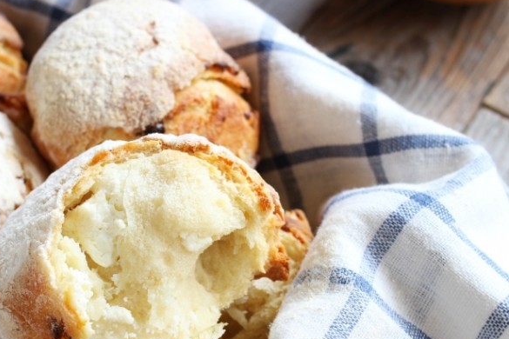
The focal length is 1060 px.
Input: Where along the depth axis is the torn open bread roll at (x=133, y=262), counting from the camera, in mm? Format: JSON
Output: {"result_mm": 304}
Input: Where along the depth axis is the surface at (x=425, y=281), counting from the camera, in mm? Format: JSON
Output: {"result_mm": 323}
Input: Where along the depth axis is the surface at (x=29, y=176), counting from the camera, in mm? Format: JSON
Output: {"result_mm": 370}
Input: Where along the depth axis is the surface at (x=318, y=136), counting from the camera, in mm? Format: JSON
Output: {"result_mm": 391}
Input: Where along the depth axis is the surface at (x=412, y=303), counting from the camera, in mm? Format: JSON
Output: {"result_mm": 323}
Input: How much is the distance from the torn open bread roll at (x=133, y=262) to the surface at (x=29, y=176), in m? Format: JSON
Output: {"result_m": 0.081}
